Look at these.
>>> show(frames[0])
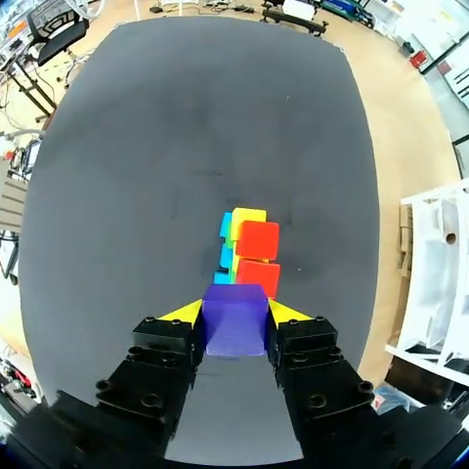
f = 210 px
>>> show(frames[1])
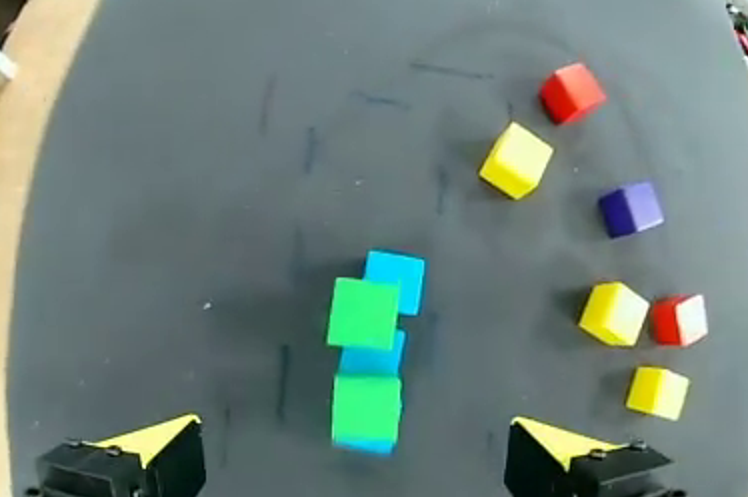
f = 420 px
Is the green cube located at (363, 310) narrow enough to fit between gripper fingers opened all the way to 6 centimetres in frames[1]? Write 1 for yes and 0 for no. 1
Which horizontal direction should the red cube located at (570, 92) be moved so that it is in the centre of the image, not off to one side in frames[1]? Left
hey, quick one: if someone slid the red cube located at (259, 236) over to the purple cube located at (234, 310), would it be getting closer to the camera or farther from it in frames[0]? Closer
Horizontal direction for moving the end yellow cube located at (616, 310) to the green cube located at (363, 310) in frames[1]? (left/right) Left
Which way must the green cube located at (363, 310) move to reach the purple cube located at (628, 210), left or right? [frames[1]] Right
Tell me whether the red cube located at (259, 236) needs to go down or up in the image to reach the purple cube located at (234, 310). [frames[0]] Down
